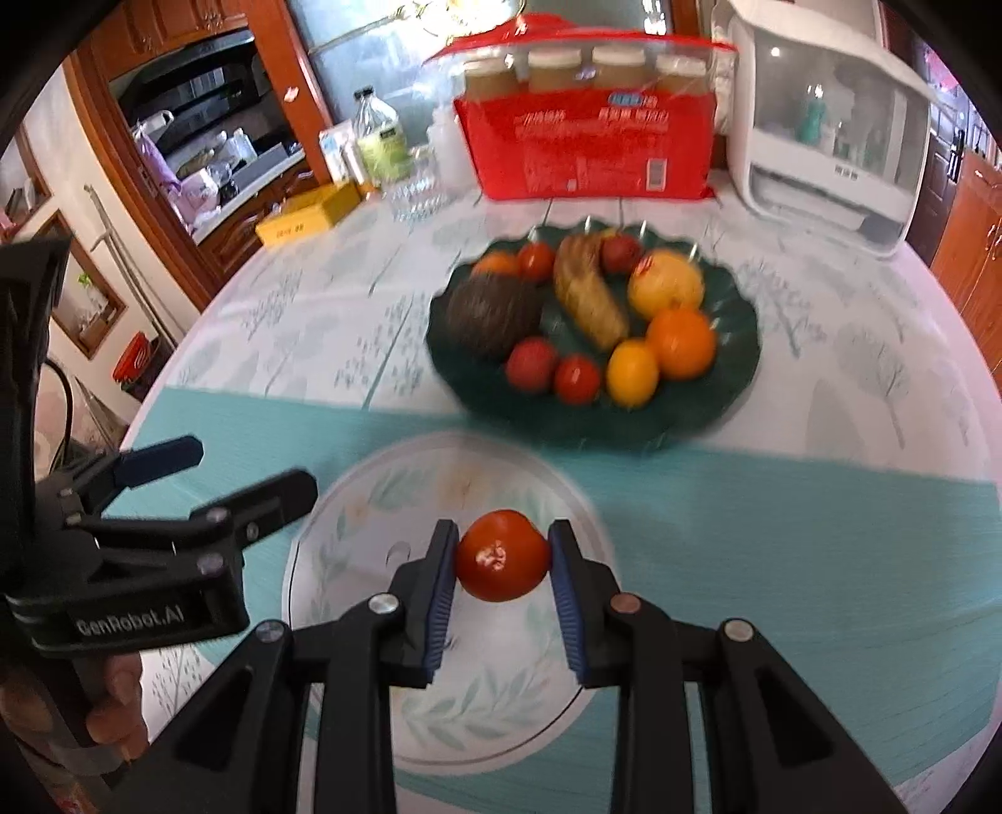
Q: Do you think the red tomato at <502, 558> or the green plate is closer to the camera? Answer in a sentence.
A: It looks like the red tomato is nearer.
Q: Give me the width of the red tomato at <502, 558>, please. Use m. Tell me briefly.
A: Looks like 0.028 meters.
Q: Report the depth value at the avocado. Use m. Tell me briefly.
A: About 0.224 meters.
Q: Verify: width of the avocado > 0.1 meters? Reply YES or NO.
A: NO.
